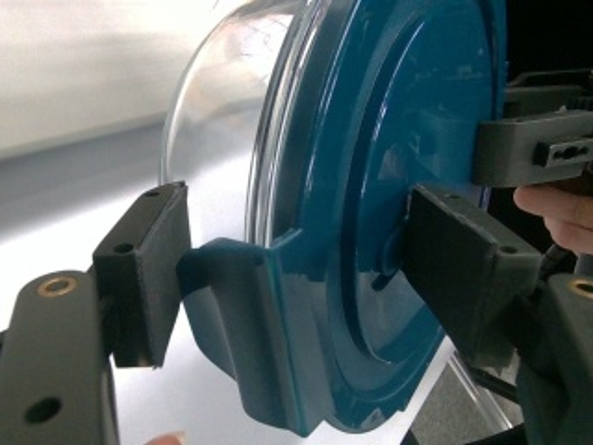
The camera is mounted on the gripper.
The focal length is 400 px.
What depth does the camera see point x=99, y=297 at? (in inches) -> 2.9 in or so.
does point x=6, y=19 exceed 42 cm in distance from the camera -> nope
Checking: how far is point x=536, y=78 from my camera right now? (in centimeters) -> 24.2 cm, roughly.
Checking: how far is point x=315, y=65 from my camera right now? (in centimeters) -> Somewhere near 8.6 cm.
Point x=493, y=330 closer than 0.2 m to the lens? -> yep
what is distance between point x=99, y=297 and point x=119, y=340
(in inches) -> Roughly 0.4 in in a straight line.
